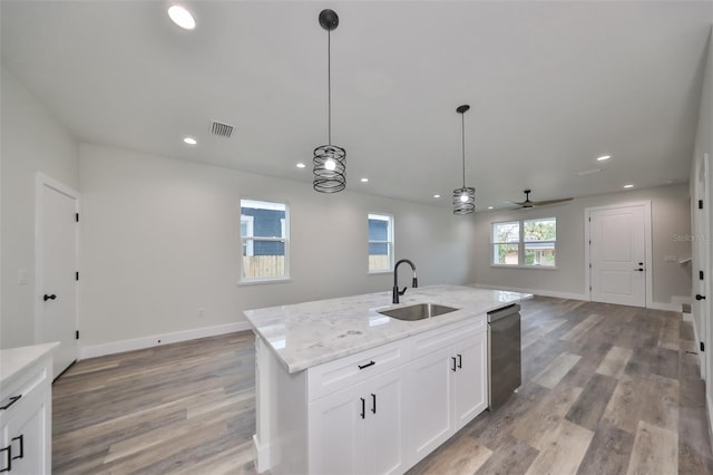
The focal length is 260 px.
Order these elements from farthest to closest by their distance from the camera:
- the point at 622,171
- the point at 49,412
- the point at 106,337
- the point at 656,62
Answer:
1. the point at 622,171
2. the point at 106,337
3. the point at 656,62
4. the point at 49,412

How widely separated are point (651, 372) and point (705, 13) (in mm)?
3252

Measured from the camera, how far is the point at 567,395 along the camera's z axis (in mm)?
2443

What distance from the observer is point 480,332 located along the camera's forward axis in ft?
6.81

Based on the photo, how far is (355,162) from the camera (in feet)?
13.0

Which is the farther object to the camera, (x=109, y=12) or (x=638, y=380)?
(x=638, y=380)

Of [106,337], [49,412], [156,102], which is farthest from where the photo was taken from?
[106,337]

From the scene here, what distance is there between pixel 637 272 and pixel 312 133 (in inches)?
292

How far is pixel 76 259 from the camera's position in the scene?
10.4 ft

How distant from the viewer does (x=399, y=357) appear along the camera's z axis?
1.51m

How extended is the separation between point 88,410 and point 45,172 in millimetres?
2249

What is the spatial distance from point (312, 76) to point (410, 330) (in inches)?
77.6

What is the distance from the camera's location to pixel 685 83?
2.10 m

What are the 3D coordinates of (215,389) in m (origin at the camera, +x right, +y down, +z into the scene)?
(-1.38, 1.49, 2.57)

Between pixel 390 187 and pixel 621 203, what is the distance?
17.4 ft

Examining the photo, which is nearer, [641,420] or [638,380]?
[641,420]

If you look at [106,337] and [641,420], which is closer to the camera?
[641,420]

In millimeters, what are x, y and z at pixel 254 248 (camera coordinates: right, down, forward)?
(-1786, 185, 4594)

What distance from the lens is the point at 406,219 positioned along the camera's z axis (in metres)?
6.85

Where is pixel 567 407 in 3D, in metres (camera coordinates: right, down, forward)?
(1.82, 1.46, 2.26)

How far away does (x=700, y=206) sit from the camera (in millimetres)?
2781

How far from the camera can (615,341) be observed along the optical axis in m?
3.73

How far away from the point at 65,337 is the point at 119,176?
2001 mm
